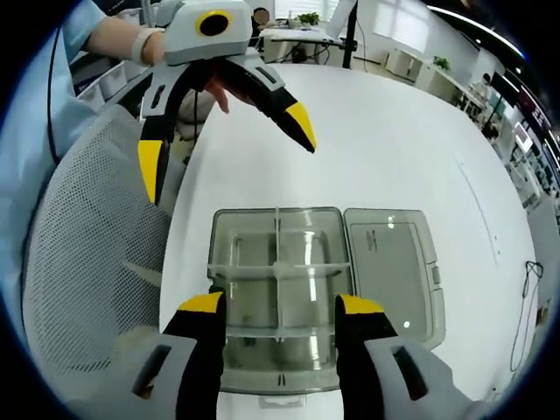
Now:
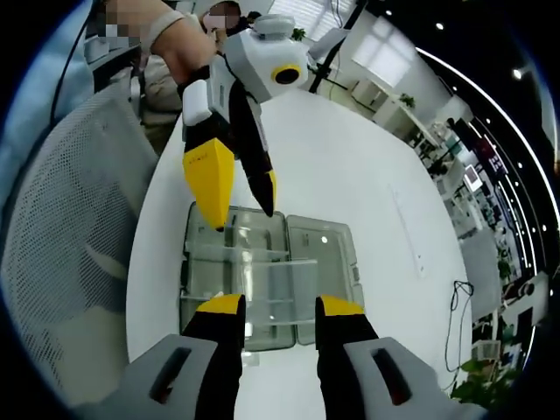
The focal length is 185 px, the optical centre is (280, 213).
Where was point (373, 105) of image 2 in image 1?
[410, 75]
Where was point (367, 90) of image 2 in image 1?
[399, 61]
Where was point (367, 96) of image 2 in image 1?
[401, 67]
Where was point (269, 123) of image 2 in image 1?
[307, 106]
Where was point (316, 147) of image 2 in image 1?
[366, 122]
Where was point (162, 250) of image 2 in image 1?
[196, 269]
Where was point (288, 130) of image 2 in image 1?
[330, 109]
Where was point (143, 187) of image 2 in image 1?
[175, 201]
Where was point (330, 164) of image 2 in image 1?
[386, 138]
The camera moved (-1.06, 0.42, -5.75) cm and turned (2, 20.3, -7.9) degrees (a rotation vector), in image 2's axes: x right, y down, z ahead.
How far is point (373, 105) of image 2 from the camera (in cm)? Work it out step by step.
Same point in image 1: (410, 75)
Lens distortion: too large to triangulate
Estimated depth ≈ 365.7 cm
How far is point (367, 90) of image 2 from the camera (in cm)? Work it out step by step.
Same point in image 1: (399, 61)
Lens distortion: too large to triangulate
Estimated depth ≈ 338.9 cm
